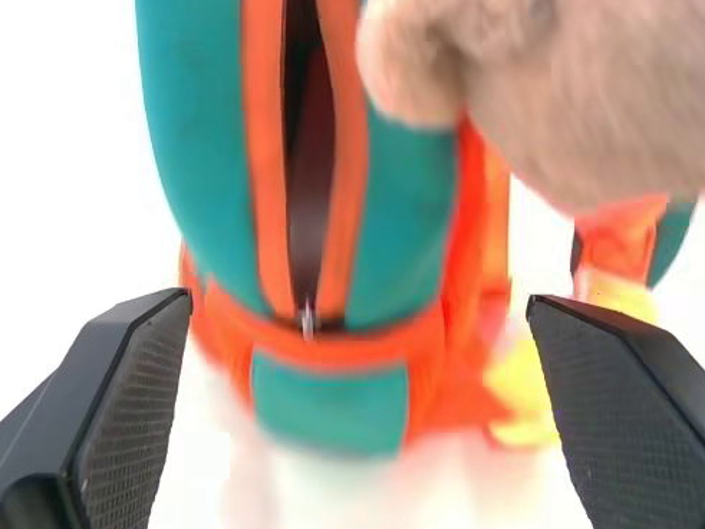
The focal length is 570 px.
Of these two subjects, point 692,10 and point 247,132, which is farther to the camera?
point 247,132

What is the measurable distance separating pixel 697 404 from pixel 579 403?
0.078ft

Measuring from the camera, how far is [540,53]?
7.8cm

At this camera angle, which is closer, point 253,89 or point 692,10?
point 692,10

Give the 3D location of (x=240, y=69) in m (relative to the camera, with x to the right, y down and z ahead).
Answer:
(-0.018, -0.032, 0.092)

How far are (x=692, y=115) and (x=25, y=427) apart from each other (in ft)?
0.289

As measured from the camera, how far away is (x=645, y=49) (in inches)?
2.83

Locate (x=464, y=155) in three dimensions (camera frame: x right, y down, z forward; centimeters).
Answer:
(2.0, -2.0, 10.4)

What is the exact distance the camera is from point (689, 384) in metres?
0.069

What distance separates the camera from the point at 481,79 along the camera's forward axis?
8.4 centimetres

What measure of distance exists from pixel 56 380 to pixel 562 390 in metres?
0.076

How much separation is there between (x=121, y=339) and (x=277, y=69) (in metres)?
0.049

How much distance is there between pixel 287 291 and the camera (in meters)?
0.121

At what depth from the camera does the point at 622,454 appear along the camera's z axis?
76mm

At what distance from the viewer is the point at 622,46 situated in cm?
7.3

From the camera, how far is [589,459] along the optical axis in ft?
0.279

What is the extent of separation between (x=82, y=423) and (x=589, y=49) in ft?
0.252

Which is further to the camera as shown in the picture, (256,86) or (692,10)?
(256,86)

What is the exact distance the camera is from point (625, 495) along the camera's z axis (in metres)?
0.075

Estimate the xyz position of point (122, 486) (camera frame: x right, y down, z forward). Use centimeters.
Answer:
(-2.8, 2.7, 6.7)
